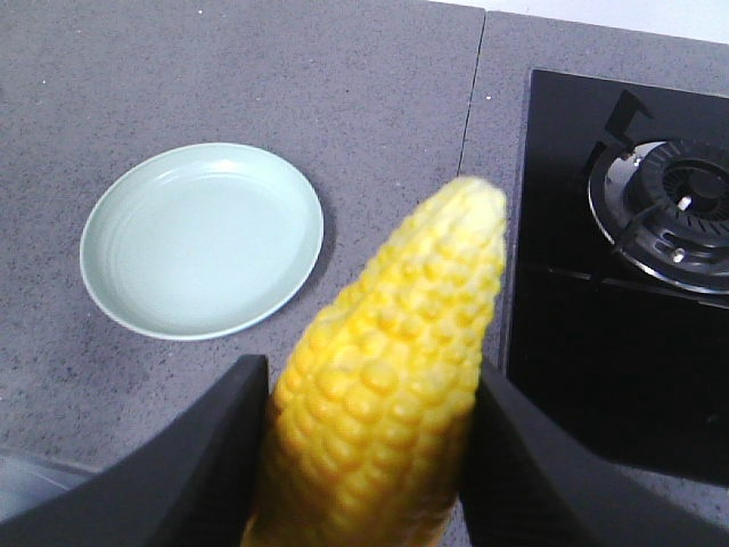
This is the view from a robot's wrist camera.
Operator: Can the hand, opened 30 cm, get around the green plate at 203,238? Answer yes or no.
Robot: yes
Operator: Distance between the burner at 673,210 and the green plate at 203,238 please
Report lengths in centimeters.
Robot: approximately 40.0 cm
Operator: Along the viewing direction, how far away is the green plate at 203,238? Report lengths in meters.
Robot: approximately 0.488 m
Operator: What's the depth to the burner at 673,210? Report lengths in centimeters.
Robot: approximately 47.9 cm
